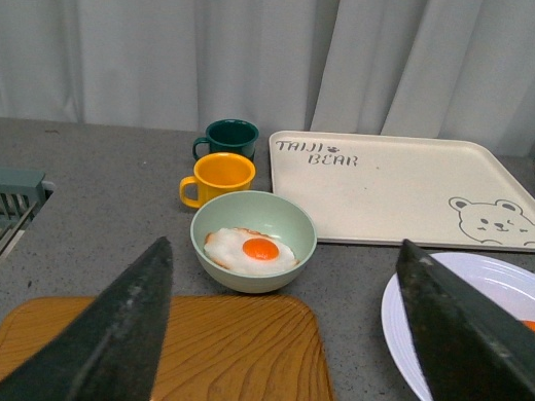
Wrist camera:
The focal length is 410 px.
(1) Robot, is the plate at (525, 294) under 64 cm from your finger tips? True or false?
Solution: true
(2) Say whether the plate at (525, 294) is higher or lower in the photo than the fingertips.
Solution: lower
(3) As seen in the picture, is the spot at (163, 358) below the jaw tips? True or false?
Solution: true
